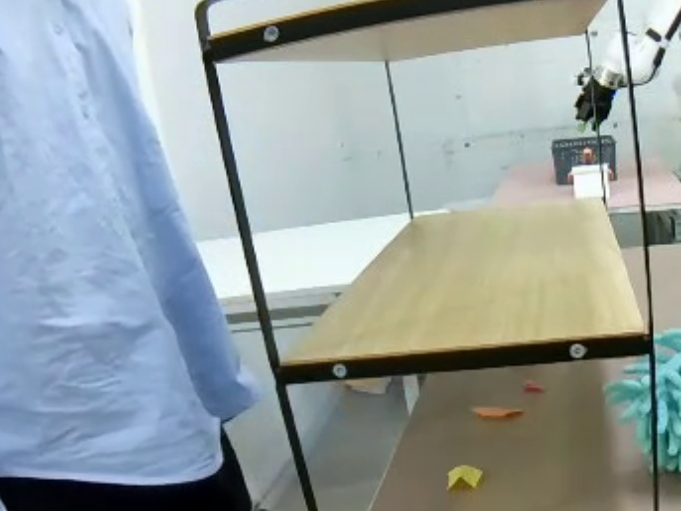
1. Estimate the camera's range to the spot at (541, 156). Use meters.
3.5
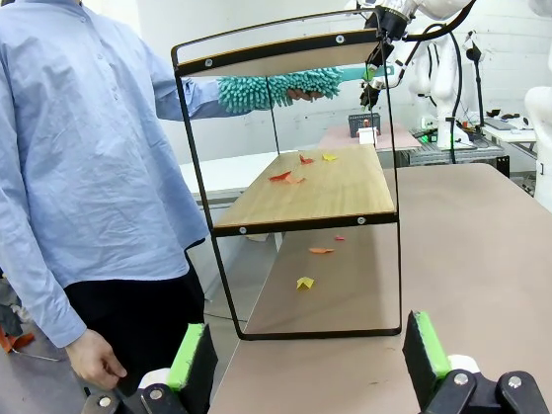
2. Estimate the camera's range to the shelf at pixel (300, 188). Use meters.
0.5
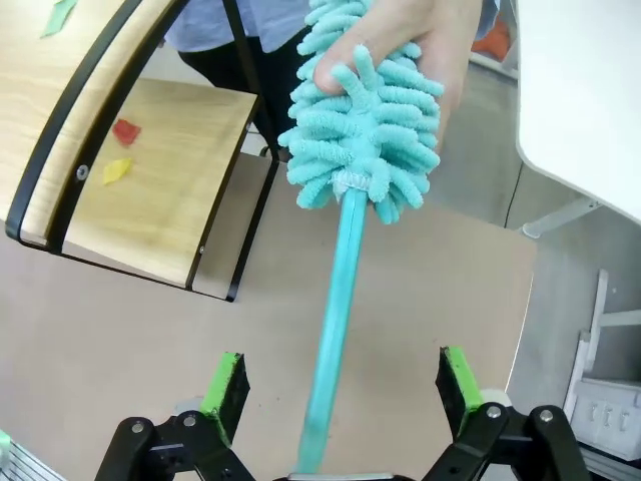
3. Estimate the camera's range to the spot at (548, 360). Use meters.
1.1
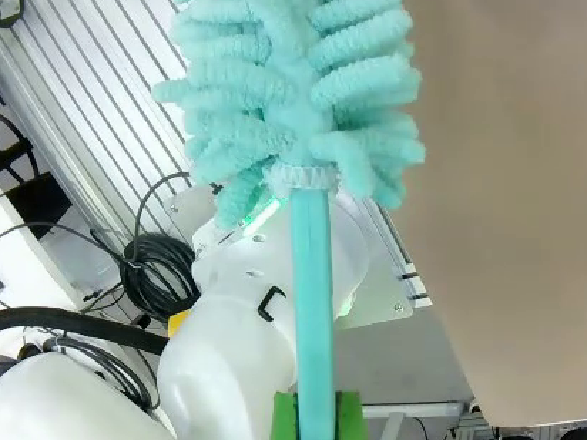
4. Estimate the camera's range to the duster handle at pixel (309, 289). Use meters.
0.1
